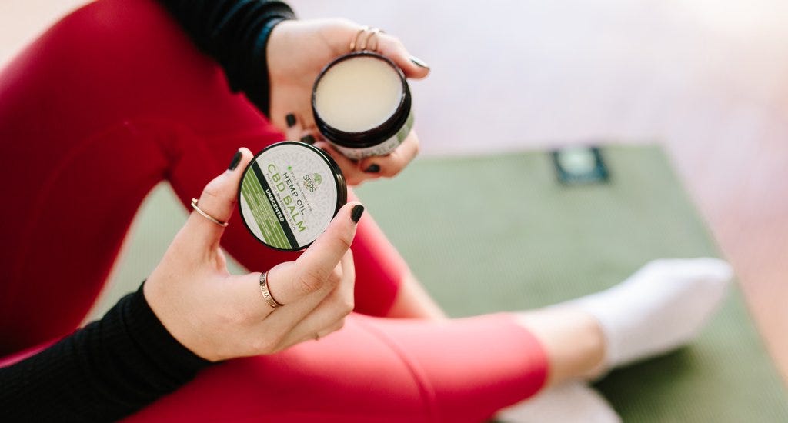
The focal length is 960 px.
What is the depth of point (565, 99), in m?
1.197
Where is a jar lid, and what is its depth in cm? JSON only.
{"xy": [290, 194], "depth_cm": 60.5}
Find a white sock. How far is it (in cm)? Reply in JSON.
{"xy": [658, 307], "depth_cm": 91.7}
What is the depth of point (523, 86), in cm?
122.0
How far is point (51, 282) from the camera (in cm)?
70.4
